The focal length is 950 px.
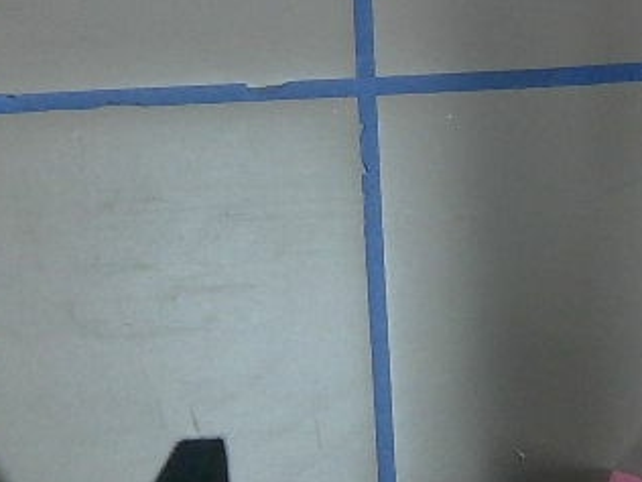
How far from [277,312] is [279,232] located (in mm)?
43

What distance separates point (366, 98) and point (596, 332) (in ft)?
0.577

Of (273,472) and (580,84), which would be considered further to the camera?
(273,472)

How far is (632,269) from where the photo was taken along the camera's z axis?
494mm

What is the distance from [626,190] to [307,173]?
0.557 feet

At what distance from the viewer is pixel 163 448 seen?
0.543 meters

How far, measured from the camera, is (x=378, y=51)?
49.5 centimetres

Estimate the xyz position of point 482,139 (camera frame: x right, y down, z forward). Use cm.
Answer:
(8.5, -5.4, 49.5)

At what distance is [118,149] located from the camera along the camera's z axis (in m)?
0.521

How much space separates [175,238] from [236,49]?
106 mm

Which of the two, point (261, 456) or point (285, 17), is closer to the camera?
point (285, 17)

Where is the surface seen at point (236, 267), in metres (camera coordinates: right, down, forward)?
(-0.045, 0.014, 0.522)

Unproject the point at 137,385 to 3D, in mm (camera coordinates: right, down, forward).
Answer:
(-99, 79, 540)

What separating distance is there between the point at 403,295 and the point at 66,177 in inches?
7.48

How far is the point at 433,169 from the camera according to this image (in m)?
0.500

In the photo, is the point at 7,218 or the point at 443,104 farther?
the point at 7,218

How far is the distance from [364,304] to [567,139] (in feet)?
0.459

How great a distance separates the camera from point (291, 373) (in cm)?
52.7

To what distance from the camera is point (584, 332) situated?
1.648ft

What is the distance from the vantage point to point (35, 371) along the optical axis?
1.791 ft

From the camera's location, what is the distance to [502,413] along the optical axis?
0.515 meters
